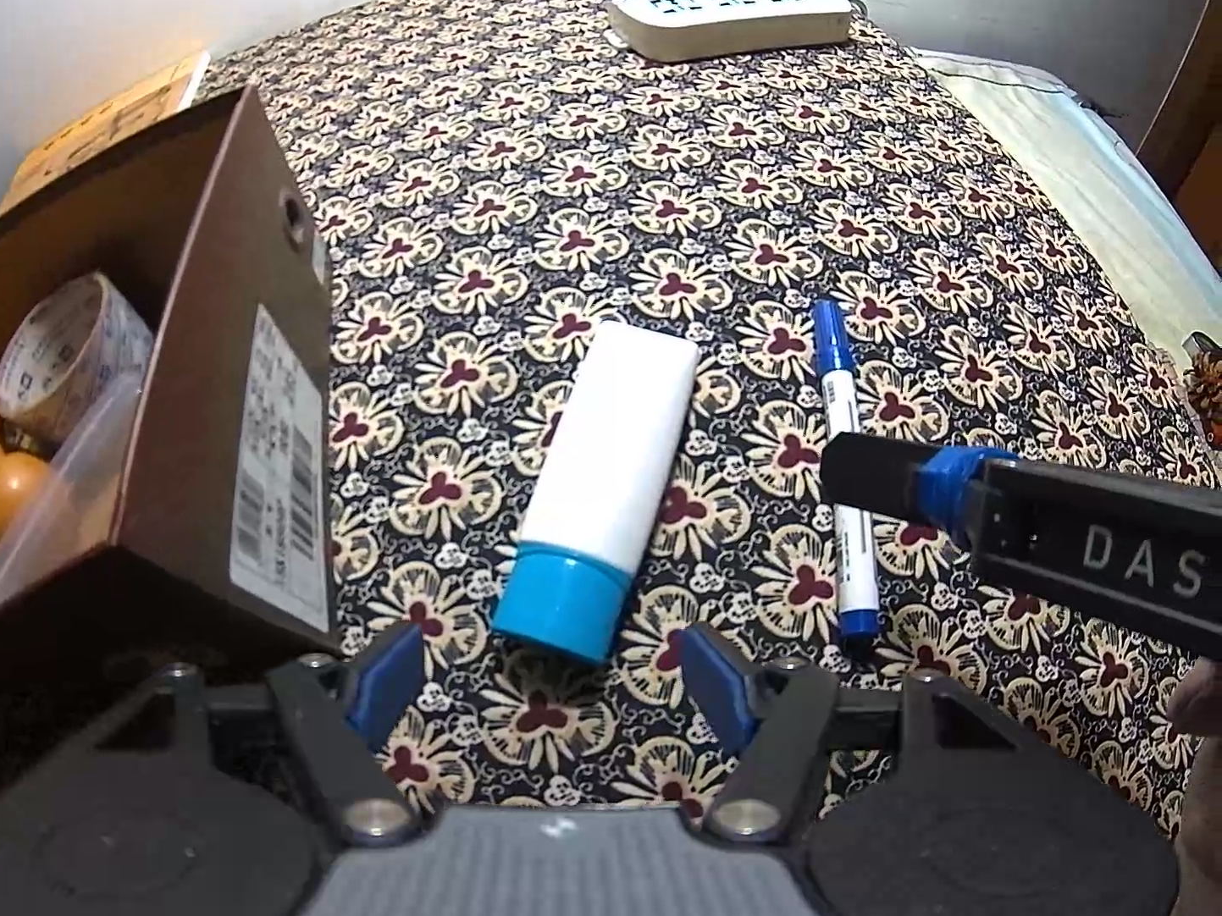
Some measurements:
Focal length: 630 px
[request] Which is nearer to us in this shot, the brown shoebox or the blue marker?
[a] the brown shoebox
[b] the blue marker
[reply] a
[request] In this image, is the blue cap narrower than 7 centimeters?
[a] Yes
[b] No
[reply] a
[request] Identify whichever of the blue cap and the white power strip lies farther from the camera.
[a] the white power strip
[b] the blue cap
[reply] a
